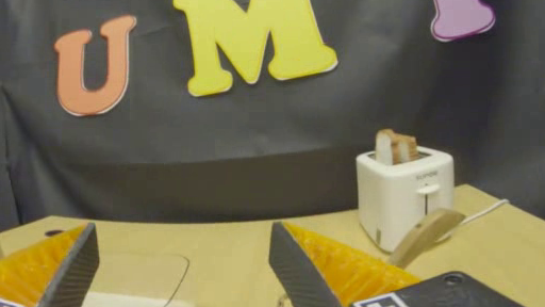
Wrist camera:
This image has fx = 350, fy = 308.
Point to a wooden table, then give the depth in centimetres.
column 202, row 251, 66.8cm
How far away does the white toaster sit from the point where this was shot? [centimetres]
49.2cm from the camera.
